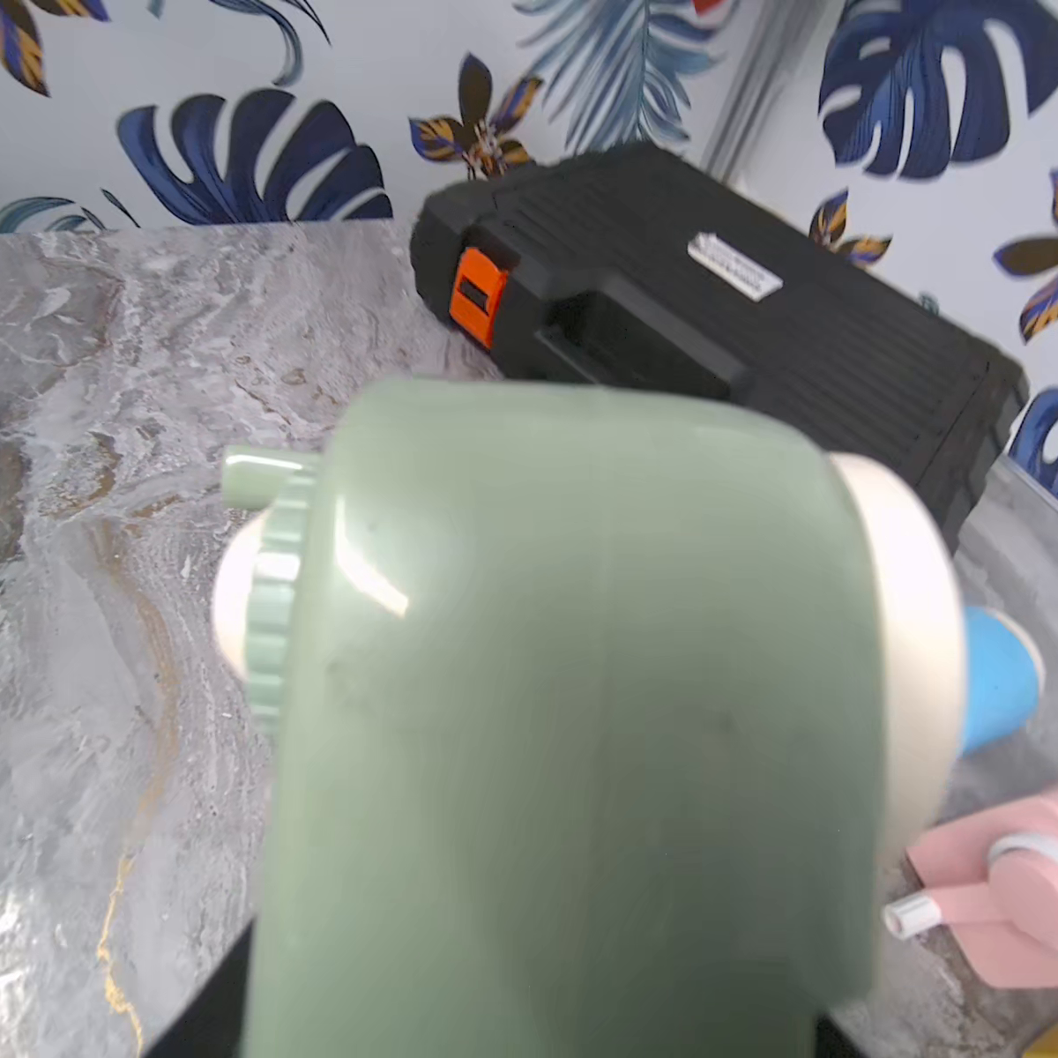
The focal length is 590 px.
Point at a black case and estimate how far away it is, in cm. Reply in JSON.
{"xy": [829, 354], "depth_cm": 37.5}
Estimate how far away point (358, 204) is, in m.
0.528
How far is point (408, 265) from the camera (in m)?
0.463
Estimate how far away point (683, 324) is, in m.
0.358
